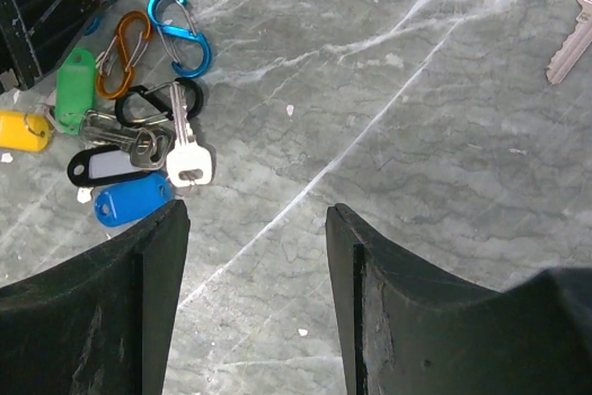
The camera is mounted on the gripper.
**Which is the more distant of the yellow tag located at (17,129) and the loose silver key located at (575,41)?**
The yellow tag.

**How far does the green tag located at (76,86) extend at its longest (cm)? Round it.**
5cm.

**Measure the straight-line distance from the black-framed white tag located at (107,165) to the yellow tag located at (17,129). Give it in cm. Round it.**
7cm.

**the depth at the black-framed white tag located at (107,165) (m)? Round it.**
0.24m.

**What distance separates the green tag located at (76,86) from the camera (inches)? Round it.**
10in.

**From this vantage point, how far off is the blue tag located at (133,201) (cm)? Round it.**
23cm.

